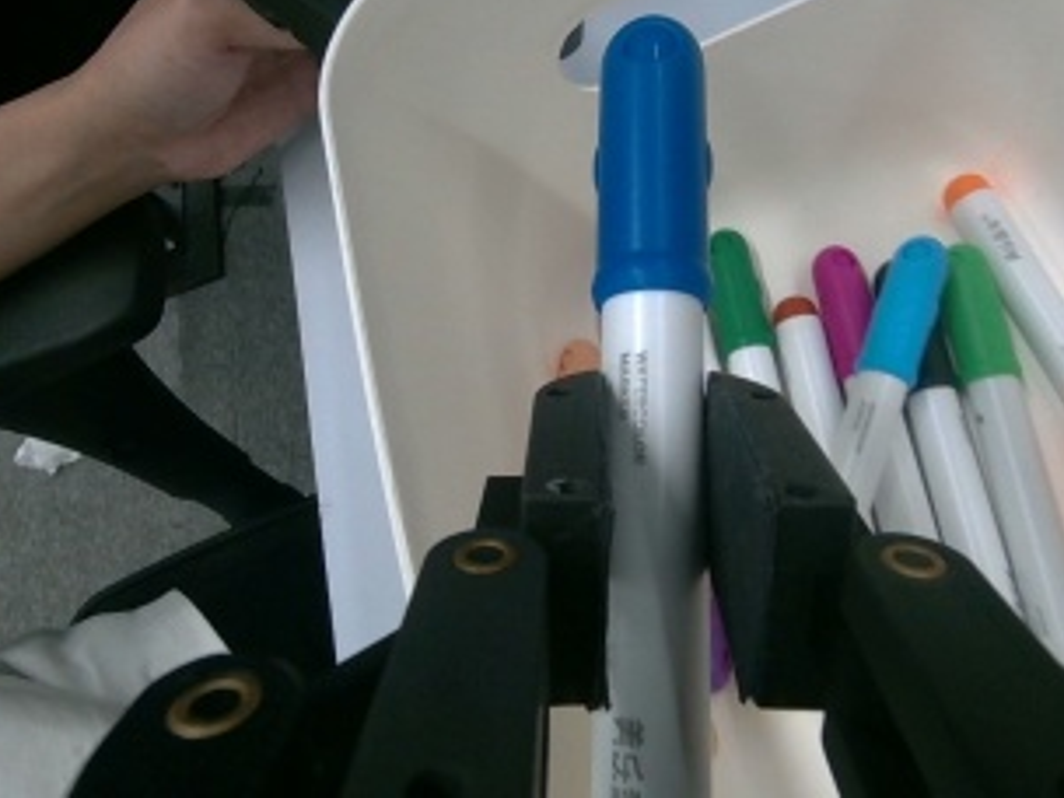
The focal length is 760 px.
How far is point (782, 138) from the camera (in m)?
0.24
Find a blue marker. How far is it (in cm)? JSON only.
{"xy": [652, 281], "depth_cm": 10.4}
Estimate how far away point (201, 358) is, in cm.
119.7
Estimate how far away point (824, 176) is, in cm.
25.3
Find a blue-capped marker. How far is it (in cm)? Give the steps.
Location: (904, 316)
Opposite edges: (857, 363), (914, 380)
Span in pixels = √((914 - 857)² + (380 - 363)²) = 59 px
Physical span ≈ 1.6 cm
Depth = focal length × physical span / span in pixels = 760 × 1.6 / 59 = 20.6 cm
